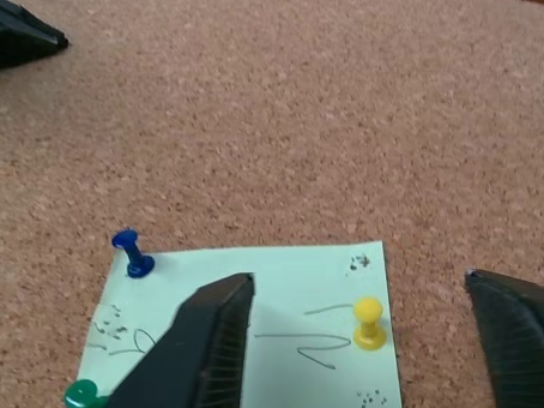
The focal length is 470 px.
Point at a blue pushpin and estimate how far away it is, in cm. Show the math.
Position in the image: (131, 255)
Endpoints: (121, 231), (145, 275)
Apparent size = sqrt((145 - 121)^2 + (275 - 231)^2) = 50 px
True size ≈ 1.4 cm
Distance = focal length * true size / apparent size = 470 * 1.4 / 50 = 13.2 cm
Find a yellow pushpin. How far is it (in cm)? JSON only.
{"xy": [366, 323], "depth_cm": 10.9}
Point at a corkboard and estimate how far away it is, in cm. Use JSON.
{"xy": [332, 112], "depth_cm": 17.0}
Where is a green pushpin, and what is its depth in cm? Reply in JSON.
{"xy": [82, 399], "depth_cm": 9.7}
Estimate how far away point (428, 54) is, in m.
0.191
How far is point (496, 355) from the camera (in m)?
0.095
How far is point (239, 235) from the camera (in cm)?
13.6
